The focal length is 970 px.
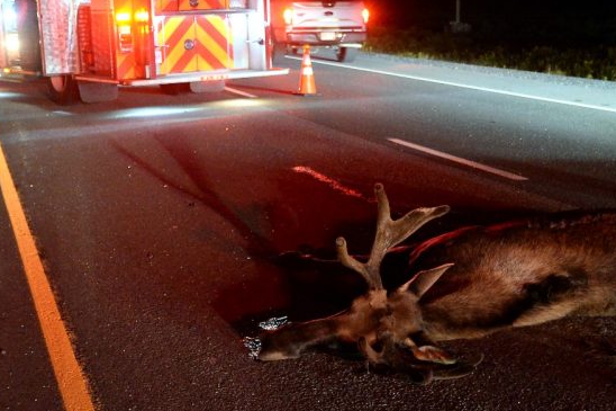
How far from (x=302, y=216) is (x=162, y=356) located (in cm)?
303

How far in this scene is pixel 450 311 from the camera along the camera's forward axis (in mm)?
4932

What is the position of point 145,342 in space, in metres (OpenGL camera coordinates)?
(-0.95, -0.80, -5.65)

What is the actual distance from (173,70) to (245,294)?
9.36 m

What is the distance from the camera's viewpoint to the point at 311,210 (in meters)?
8.49

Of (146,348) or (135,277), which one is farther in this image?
(135,277)

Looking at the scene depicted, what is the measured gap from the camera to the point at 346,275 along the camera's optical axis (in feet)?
19.9

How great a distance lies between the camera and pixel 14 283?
6.85 metres

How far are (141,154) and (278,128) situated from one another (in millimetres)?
2258

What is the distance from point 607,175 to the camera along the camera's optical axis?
958 cm

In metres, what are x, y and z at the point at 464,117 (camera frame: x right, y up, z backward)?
(2.22, 1.24, -13.63)

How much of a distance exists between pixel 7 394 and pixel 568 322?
316 cm

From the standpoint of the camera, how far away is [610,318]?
221 inches

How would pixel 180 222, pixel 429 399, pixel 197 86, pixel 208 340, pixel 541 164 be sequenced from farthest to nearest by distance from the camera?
pixel 197 86 → pixel 541 164 → pixel 180 222 → pixel 208 340 → pixel 429 399

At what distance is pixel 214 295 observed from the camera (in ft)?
21.0

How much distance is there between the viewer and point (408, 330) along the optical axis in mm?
4797

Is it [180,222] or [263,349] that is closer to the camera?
[263,349]

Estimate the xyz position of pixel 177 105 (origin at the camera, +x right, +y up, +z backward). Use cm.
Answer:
(-214, 164, -1585)

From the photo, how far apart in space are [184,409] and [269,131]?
8233mm

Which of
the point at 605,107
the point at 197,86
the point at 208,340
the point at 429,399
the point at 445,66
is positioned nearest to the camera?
the point at 429,399

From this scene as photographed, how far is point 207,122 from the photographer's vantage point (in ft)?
45.4

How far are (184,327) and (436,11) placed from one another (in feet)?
165
